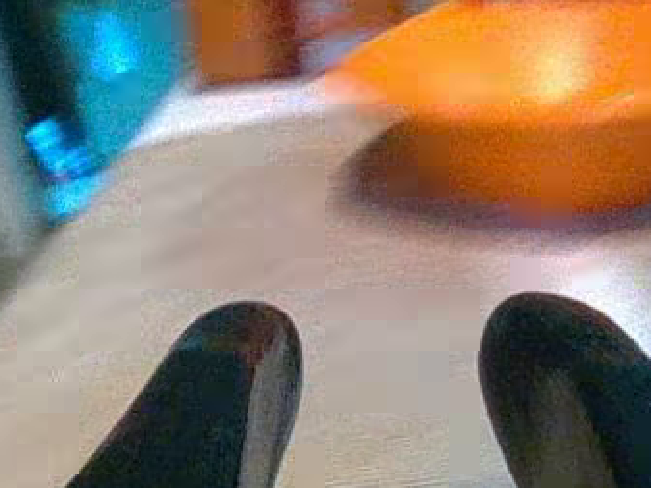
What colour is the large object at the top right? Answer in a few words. Bright orange
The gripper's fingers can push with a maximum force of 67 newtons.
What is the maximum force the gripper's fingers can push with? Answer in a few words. 67 newtons
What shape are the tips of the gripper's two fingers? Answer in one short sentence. The tips are rounded.
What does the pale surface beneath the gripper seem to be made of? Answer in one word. Wood
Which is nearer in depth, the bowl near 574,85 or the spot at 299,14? the bowl near 574,85
